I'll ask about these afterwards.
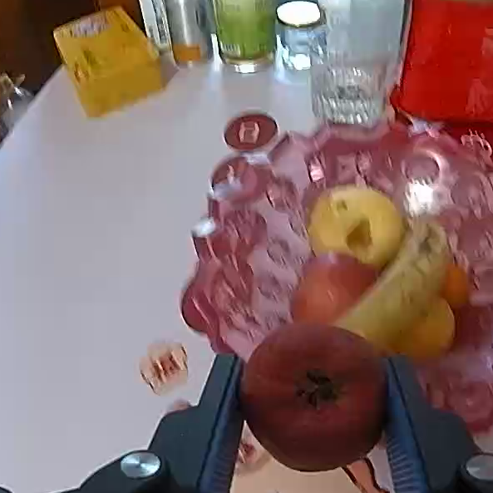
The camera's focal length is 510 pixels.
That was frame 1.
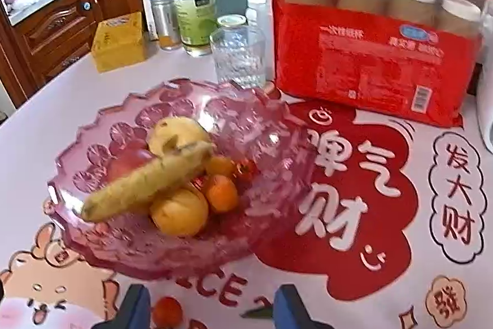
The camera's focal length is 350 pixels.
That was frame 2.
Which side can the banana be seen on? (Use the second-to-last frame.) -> right
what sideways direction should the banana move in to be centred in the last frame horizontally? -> right
